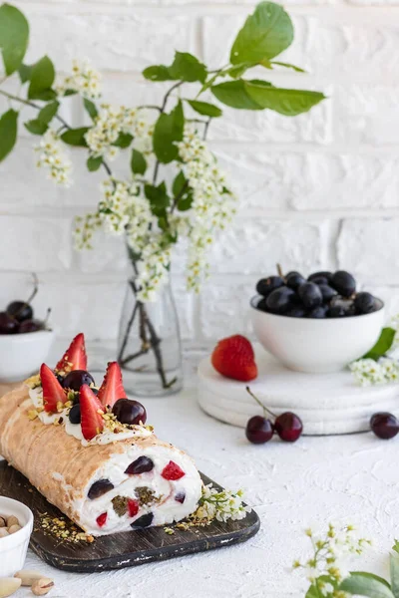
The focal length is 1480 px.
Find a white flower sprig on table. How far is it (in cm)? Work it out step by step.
Position in the image: (220, 505)
Endpoints: (199, 504), (249, 507)
Apparent size = sqrt((249 - 199)^2 + (507 - 504)^2) = 50 px
Actual size: about 3.8 cm
Distance = focal length * actual size / apparent size = 1480 * 3.8 / 50 = 112.5 cm
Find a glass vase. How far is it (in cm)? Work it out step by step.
Position in the image: (150, 344)
Endpoints: (135, 276), (154, 396)
Apparent size = sqrt((154 - 135)^2 + (396 - 276)^2) = 121 px
Actual size: about 11.3 cm
Distance = focal length * actual size / apparent size = 1480 * 11.3 / 121 = 138.2 cm
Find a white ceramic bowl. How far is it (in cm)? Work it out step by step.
Position in the image: (316, 338)
Endpoints: (256, 336), (377, 339)
Apparent size = sqrt((377 - 256)^2 + (339 - 336)^2) = 121 px
Actual size: about 10.8 cm
Distance = focal length * actual size / apparent size = 1480 * 10.8 / 121 = 132.1 cm
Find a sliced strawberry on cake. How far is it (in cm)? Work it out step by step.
Position in the image: (90, 413)
Endpoints: (86, 384), (93, 438)
Apparent size = sqrt((93 - 86)^2 + (438 - 384)^2) = 54 px
Actual size: about 4.0 cm
Distance = focal length * actual size / apparent size = 1480 * 4.0 / 54 = 109.6 cm
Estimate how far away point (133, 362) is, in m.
1.376
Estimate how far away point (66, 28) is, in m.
1.410
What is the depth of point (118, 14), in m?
1.407
